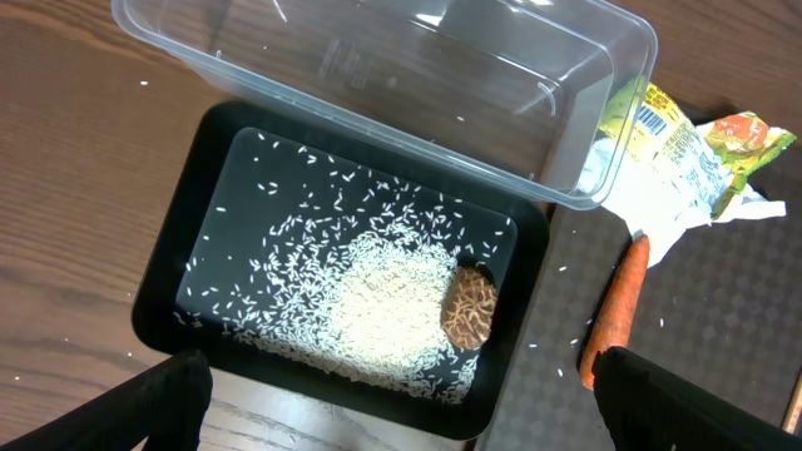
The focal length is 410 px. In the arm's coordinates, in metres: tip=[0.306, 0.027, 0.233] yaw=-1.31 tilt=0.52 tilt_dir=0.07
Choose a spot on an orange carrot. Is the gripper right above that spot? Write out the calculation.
Orange carrot: at (617, 313)
Going straight down, the gripper lands at: (372, 281)
Gap right in the picture ≈ 0.199 m
Gap up in the picture ≈ -0.025 m
Picture right, in the arm's axes = (cos(yaw), sin(yaw)) = (cos(-1.31), sin(-1.31)) = (0.258, -0.966)
Picture up, in the arm's axes = (-sin(yaw), cos(yaw)) = (0.966, 0.258)
Move = gap right × picture right + gap up × picture up = 0.199 × (0.258, -0.966) + (-0.025) × (0.966, 0.258) = (0.027, -0.199) m
Target = tip + move = (0.306, 0.027) + (0.027, -0.199) = (0.333, -0.172) m
Length of the move = √(0.027² + (-0.199)²) = 0.201 m
Lined up (within 0.02 m)? 0.201 ≥ 0.02, so no
